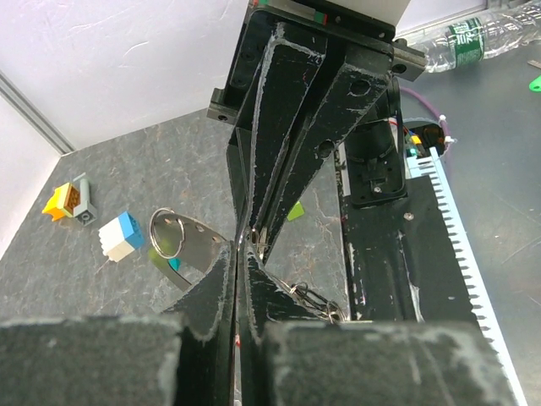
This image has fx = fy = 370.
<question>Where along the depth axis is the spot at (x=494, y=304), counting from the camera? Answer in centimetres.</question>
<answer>About 36.8 cm.</answer>
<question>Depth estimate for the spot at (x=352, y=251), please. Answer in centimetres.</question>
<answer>About 45.5 cm.</answer>
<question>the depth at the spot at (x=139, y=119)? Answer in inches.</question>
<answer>About 34.9 in.</answer>
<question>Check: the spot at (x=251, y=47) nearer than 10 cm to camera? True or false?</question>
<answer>False.</answer>
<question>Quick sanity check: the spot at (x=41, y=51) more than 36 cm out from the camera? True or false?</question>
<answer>True.</answer>
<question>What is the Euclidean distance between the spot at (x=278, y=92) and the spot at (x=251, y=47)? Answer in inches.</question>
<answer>About 0.9 in.</answer>
